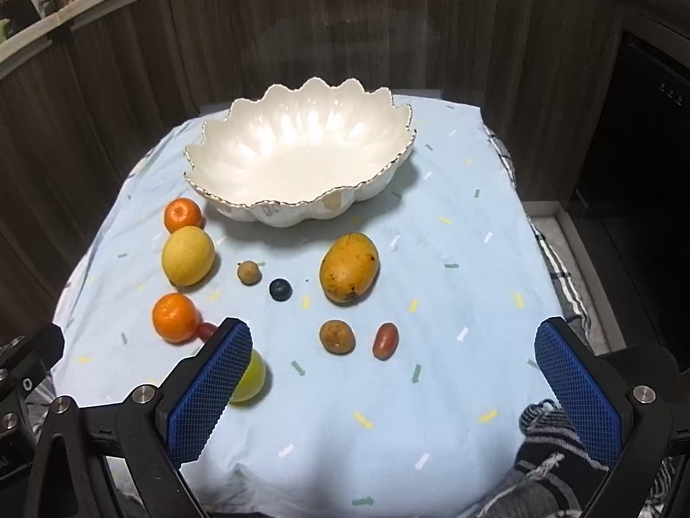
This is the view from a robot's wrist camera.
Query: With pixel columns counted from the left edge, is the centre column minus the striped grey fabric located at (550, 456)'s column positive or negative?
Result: Negative
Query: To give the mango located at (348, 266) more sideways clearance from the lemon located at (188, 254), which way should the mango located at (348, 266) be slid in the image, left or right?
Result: Right
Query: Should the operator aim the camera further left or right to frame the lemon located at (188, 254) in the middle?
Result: Left
